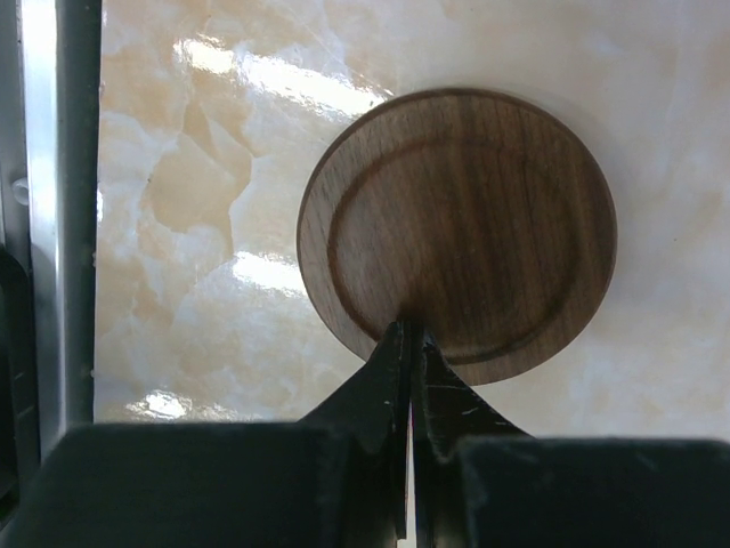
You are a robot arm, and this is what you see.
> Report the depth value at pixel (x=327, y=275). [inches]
Close to 5.7 in.
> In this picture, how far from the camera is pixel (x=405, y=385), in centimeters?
Roughly 9.7 cm.
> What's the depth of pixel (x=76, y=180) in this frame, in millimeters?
Roughly 154 mm from the viewpoint.
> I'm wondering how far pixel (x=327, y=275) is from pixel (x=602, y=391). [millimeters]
About 98 mm.
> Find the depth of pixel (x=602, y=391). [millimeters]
The depth is 157 mm.
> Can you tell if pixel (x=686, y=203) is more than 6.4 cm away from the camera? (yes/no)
yes
